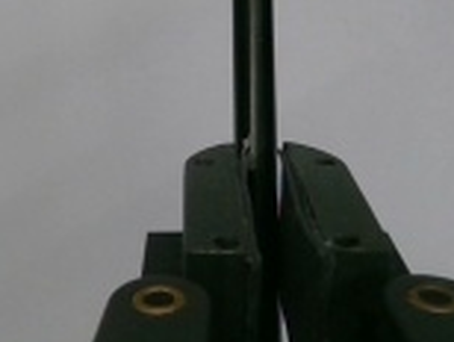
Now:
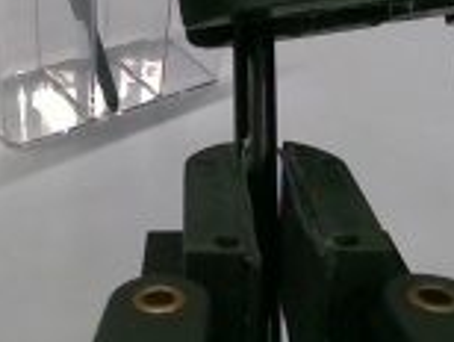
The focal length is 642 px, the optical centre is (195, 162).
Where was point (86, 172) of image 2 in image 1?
out of view
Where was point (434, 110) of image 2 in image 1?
out of view
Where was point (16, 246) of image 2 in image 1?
out of view
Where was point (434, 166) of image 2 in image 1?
out of view
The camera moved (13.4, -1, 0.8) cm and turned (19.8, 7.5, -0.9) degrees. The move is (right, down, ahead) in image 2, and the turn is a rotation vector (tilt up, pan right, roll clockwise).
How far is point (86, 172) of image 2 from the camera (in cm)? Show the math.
Same point in image 1: out of view, so can't triangulate
Depth ≈ 29.6 cm
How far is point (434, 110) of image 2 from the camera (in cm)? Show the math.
Same point in image 1: out of view, so can't triangulate
Depth ≈ 37.1 cm
